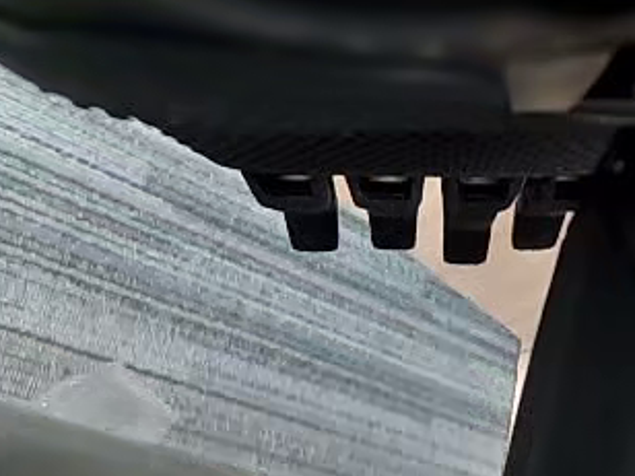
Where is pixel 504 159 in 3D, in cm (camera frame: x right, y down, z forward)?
(1.9, -0.8, 6.5)

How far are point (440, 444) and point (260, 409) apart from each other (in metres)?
0.184

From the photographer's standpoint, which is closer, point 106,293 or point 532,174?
point 532,174

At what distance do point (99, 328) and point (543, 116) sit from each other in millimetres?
485

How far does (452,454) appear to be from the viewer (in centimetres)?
57.2

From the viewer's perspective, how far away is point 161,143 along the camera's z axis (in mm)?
577

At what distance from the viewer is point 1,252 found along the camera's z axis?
19.43 inches

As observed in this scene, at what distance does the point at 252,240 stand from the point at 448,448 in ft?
0.889

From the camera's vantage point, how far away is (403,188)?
0.379ft

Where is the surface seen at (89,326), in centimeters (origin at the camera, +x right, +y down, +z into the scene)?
(-16.8, 6.9, 49.4)

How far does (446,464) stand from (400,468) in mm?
53

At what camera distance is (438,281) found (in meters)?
0.639

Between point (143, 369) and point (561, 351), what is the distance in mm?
480

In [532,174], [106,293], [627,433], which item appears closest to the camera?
[627,433]

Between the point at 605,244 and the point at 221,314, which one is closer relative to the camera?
the point at 605,244

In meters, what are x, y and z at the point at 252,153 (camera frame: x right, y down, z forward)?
(-0.007, -0.009, 0.077)

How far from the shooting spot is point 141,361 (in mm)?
497

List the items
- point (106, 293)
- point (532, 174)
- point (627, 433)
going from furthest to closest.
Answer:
point (106, 293) → point (532, 174) → point (627, 433)

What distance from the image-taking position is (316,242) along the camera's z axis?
158mm

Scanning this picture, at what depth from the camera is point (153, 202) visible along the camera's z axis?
55.3cm

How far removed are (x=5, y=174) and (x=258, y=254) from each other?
0.191m

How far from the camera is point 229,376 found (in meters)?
0.518
